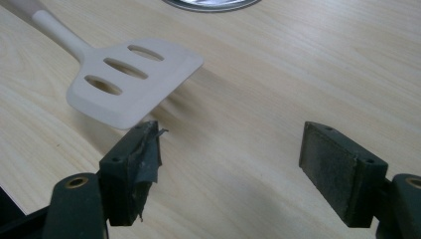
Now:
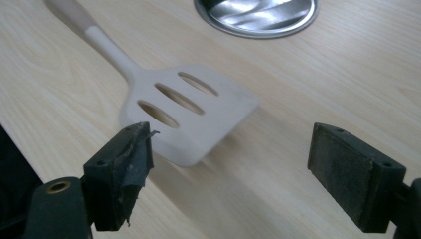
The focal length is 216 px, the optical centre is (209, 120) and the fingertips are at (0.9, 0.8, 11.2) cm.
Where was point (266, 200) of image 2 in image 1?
[225, 164]
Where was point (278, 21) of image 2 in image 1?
out of view
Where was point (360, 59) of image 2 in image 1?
[317, 23]
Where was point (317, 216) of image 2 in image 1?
[277, 174]
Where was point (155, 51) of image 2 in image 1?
[109, 31]
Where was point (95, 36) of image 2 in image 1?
[46, 22]
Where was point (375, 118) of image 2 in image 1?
[332, 76]
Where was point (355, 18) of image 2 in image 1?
out of view
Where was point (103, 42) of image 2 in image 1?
[54, 26]
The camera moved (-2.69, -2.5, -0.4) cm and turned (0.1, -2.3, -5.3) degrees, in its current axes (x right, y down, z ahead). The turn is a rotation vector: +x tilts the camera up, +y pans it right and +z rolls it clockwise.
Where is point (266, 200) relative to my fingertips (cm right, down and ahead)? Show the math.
Same point in image 1: (225, 164)
Lens distortion: small
With the camera's turn undone = (225, 164) rotated by (-0.1, 2.3, 5.3) degrees = (230, 166)
Shift in x = 230 - 266 = -36 px
Pixels from centre = 230 - 209 = 21 px
Depth = (focal length · move right - pixels from centre · move ahead) / shift = (216 · (-2.69) - 21 · (-0.4)) / (-36) = (-581.04 - (-8.4)) / (-36) = -572.64 / (-36) = 15.9 cm
Right of the camera = (x - centre x) · depth / focal length = (266 - 209) · 15.9 / 216 = 4.2 cm
Down from the camera = (y - centre y) · depth / focal length = (200 - 120) · 15.9 / 216 = 5.9 cm
From the fingertips = (right, down, depth) - fingertips = (4.2, 5.9, 15.9) - (0.9, 0.8, 11.2) = (3.3, 5.1, 4.7) cm
Between the fingers? no
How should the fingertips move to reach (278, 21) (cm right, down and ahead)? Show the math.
Same point in image 1: out of view, so can't triangulate
Depth ≈ 23.7 cm
Right of the camera = (x - centre x) · depth / focal length = (278 - 209) · 23.7 / 216 = 7.6 cm
Down from the camera = (y - centre y) · depth / focal length = (21 - 120) · 23.7 / 216 = -10.9 cm
From the fingertips = (right, down, depth) - fingertips = (7.6, -10.9, 23.7) - (0.9, 0.8, 11.2) = (6.7, -11.7, 12.5) cm
Between the fingers? no
